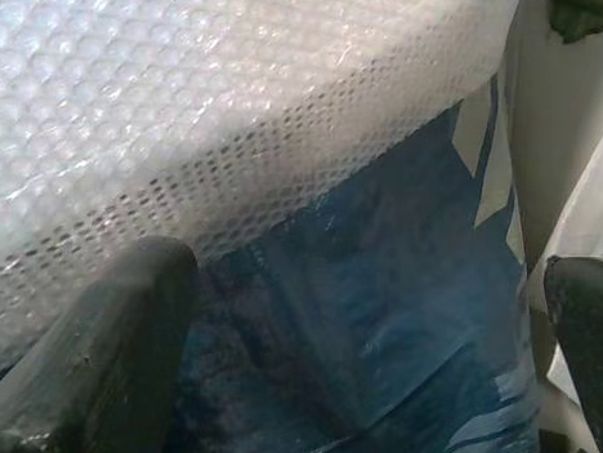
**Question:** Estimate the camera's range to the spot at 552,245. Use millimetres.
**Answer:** 553 mm

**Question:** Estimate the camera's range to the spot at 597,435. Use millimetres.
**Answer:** 82 mm

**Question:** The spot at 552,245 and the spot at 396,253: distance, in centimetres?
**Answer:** 26.5 cm

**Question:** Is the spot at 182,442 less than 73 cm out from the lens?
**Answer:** yes

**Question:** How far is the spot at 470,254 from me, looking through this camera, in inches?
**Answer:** 17.2 in

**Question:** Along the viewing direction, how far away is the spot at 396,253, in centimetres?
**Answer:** 38.1 cm

